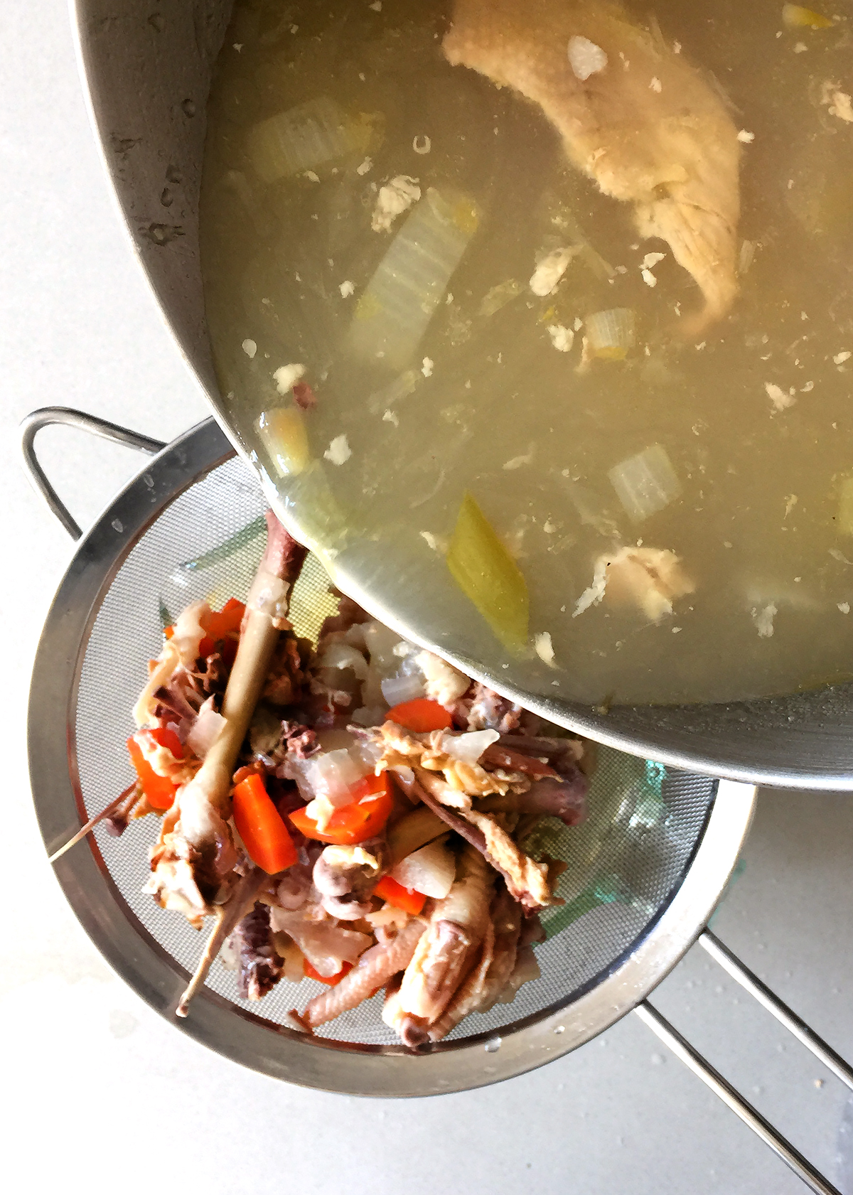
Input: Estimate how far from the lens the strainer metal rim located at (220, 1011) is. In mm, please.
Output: Seen from the camera, the strainer metal rim located at (220, 1011) lies at a depth of 349 millimeters.
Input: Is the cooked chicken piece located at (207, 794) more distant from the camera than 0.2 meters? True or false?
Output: True.
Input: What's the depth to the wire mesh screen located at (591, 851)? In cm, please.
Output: The camera is separated from the wire mesh screen located at (591, 851) by 38.1 centimeters.
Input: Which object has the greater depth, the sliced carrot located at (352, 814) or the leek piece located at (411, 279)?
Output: Comparing how far the sliced carrot located at (352, 814) and the leek piece located at (411, 279) are from the camera, the farther is the sliced carrot.
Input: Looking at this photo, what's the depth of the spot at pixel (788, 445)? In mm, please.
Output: From where the picture was taken, the spot at pixel (788, 445) is about 249 millimeters away.
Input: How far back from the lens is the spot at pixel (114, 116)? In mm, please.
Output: The estimated depth of the spot at pixel (114, 116) from the camera is 219 millimeters.
